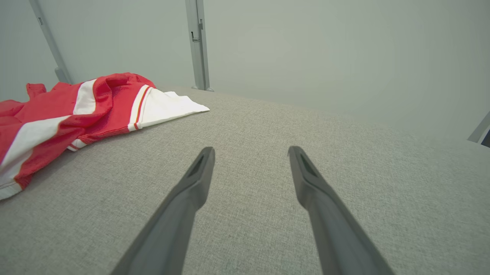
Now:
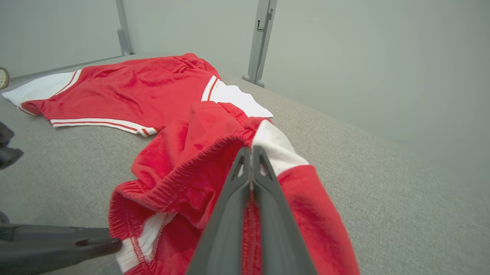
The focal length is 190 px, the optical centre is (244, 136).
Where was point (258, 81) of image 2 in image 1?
[208, 89]
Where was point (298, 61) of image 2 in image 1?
[237, 62]
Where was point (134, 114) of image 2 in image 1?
hidden
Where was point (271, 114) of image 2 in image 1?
[207, 108]
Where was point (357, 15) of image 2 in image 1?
[274, 9]
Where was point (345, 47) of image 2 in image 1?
[273, 41]
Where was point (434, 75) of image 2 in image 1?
[352, 47]
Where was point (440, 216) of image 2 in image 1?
[370, 157]
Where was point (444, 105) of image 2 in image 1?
[368, 71]
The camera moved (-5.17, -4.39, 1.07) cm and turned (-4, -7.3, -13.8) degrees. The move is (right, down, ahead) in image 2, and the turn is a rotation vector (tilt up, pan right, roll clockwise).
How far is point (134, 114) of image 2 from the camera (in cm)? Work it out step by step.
Match in image 1: hidden, so can't triangulate
Estimated depth: about 26.8 cm
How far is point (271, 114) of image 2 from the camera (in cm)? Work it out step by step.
Match in image 1: (207, 108)
Lens distortion: small
With the camera's turn undone = (207, 108) rotated by (4, 7.3, 13.8) degrees = (240, 90)
Shift in x = 240 - 271 = -31 px
Pixels from centre = 240 - 244 = -4 px
Depth = (focal length * move right - pixels from centre * move ahead) / shift = (190 * (-5.17) - (-4) * 1.07) / (-31) = (-982.3 - (-4.28)) / (-31) = -978.02 / (-31) = 31.5 cm
